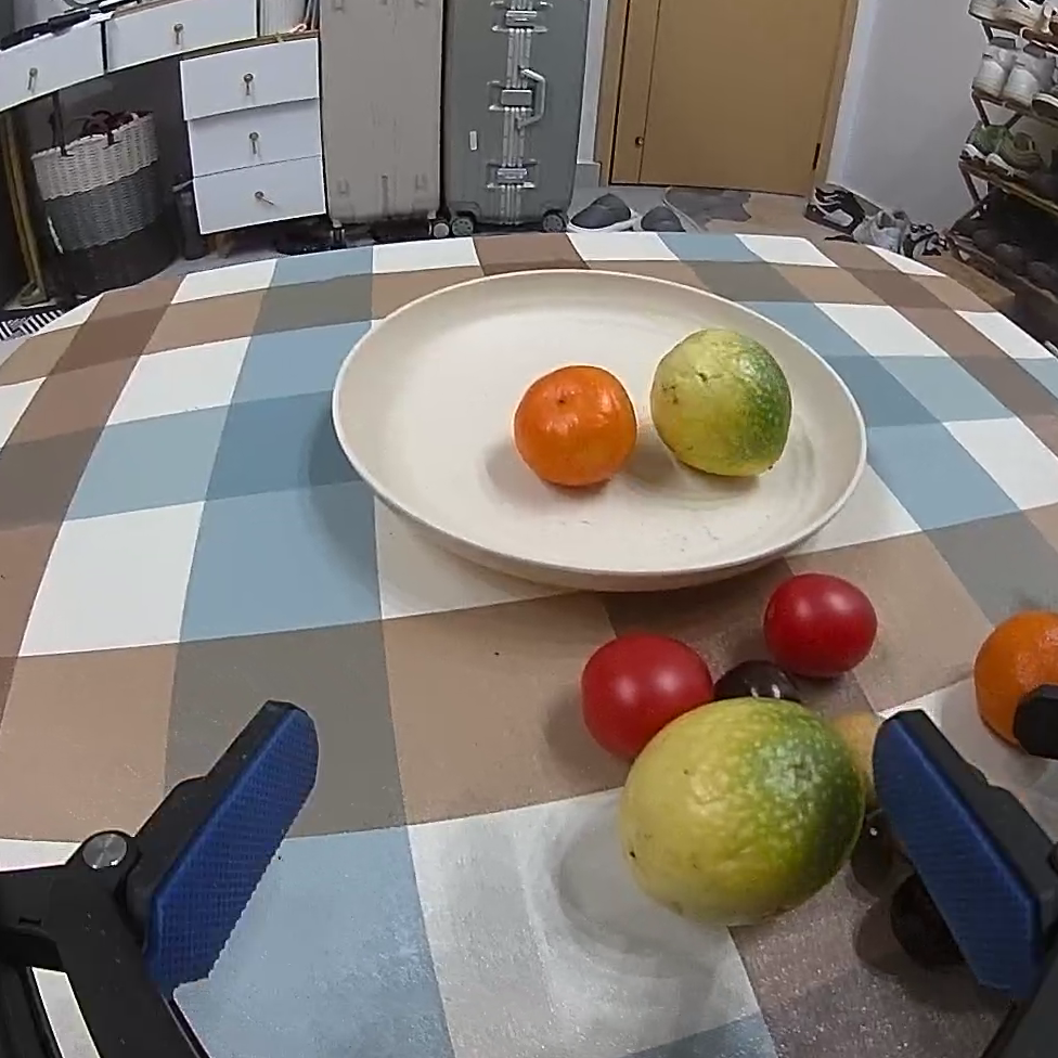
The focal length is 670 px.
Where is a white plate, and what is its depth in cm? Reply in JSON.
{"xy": [427, 396], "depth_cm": 26.4}
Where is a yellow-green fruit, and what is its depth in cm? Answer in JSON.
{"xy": [740, 812], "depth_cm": 10.9}
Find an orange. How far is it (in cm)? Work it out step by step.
Location: (571, 415)
Edge pixels: (521, 454), (630, 400)
Size in pixels = √((630 − 521)² + (454 − 400)²) = 122 px
Real size ≈ 4.0 cm
Depth = focal length × real size / size in pixels = 670 × 4.0 / 122 = 22.0 cm
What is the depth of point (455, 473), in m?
0.232
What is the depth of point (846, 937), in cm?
12.7
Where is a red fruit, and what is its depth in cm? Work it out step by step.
Location: (639, 680)
Edge pixels: (587, 725), (689, 647)
Size in pixels = √((689 − 587)² + (725 − 647)²) = 128 px
Real size ≈ 3.0 cm
Depth = focal length × real size / size in pixels = 670 × 3.0 / 128 = 15.7 cm
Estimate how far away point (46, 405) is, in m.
0.252
